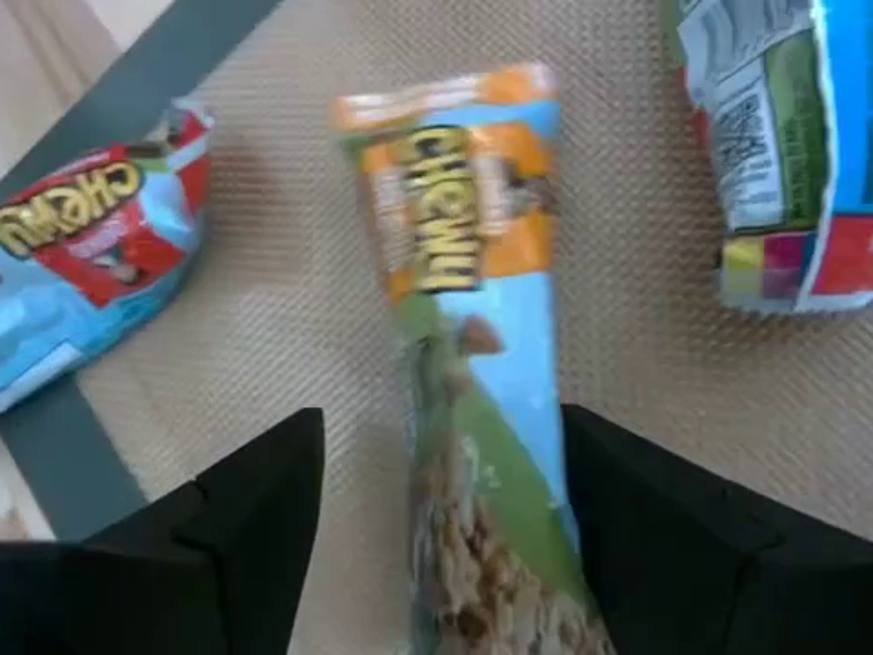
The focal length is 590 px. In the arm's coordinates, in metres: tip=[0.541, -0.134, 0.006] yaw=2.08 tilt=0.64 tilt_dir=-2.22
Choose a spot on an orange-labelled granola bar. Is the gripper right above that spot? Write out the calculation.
Orange-labelled granola bar: pixel (468, 346)
Spot straight below the gripper: (444, 436)
Error right in the picture ~ 0.008 m
Error up in the picture ~ 0.013 m
Picture right, in the arm's axes = (cos(yaw), sin(yaw)) = (cos(2.08), sin(2.08)) = (-0.487, 0.873)
Picture up, in the arm's axes = (-sin(yaw), cos(yaw)) = (-0.873, -0.487)
Move = error right * picture right + error up * picture up = 0.008 * (-0.487, 0.873) + 0.013 * (-0.873, -0.487) = (-0.015, 0.001) m
Goal = tip + move = (0.541, -0.134) + (-0.015, 0.001) = (0.526, -0.133) m
Distance to move = sqrt((-0.015)**2 + 0.001**2) = 0.015 m
Lined up (within 0.02 m)? 0.015 < 0.02, so yes
